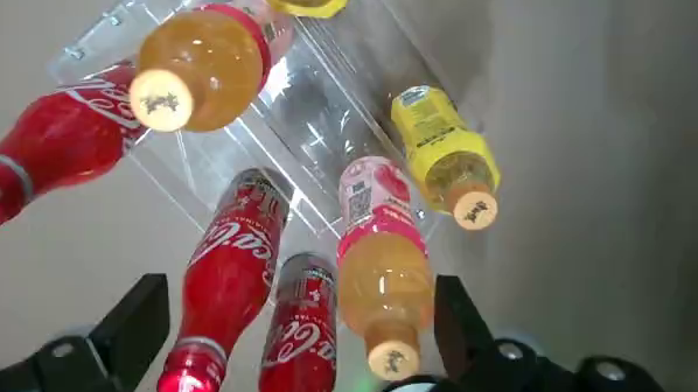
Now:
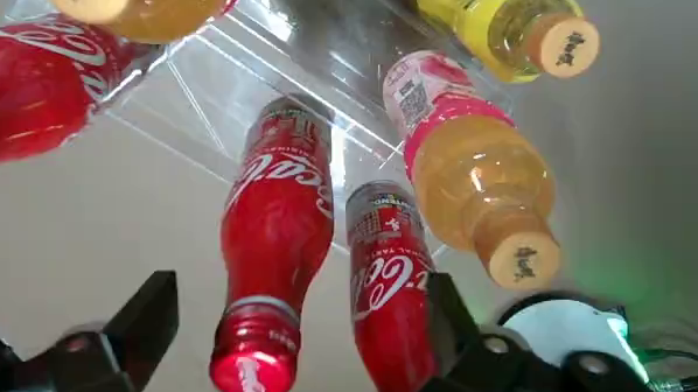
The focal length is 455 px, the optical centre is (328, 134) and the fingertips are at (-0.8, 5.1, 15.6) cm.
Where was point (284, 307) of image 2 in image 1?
[219, 349]
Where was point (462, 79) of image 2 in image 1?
[403, 194]
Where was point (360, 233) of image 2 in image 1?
[287, 294]
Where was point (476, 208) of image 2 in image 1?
[375, 309]
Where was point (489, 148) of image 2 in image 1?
[399, 268]
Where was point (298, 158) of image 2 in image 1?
[259, 233]
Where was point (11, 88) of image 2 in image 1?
[78, 141]
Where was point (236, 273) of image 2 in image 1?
[190, 316]
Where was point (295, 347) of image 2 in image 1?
[220, 380]
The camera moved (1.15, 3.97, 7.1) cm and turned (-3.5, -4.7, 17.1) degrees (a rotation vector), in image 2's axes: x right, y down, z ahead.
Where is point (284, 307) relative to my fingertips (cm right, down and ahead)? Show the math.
Match in image 1: (219, 349)
Lens distortion: small
Corrected for the turn = (219, 349) rotated by (3.5, 4.7, -17.1) degrees = (321, 330)
Shift in x = 321 - 284 = 37 px
Pixels from centre = 321 - 328 = -7 px
Depth = (focal length * move right - pixels from centre * move ahead) / shift = (455 * 1.15 - (-7) * 7.1) / 37 = (523.25 - (-49.7)) / 37 = 572.95 / 37 = 15.5 cm
Right of the camera = (x - centre x) * depth / focal length = (284 - 328) * 15.5 / 455 = -1.5 cm
Down from the camera = (y - centre y) * depth / focal length = (307 - 134) * 15.5 / 455 = 5.9 cm
From the fingertips = (right, down, depth) - fingertips = (-1.5, 5.9, 15.5) - (-0.8, 5.1, 15.6) = (-0.7, 0.8, -0.1) cm
Between the fingers? yes
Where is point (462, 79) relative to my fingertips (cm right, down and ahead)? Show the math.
Match in image 1: (403, 194)
Lens distortion: small
Corrected for the turn = (403, 194) rotated by (3.5, 4.7, -17.1) degrees = (451, 137)
Shift in y = 137 - 79 = 58 px
Pixels from centre = 137 - 134 = 3 px
Depth = (focal length * move down - pixels from centre * move ahead) / shift = (455 * 3.97 - 3 * 7.1) / 58 = (1806.35 - 21.3) / 58 = 1785.05 / 58 = 30.8 cm
Right of the camera = (x - centre x) * depth / focal length = (462 - 328) * 30.8 / 455 = 9.1 cm
Down from the camera = (y - centre y) * depth / focal length = (79 - 134) * 30.8 / 455 = -3.7 cm
From the fingertips = (right, down, depth) - fingertips = (9.1, -3.7, 30.8) - (-0.8, 5.1, 15.6) = (9.9, -8.8, 15.2) cm
Between the fingers? no
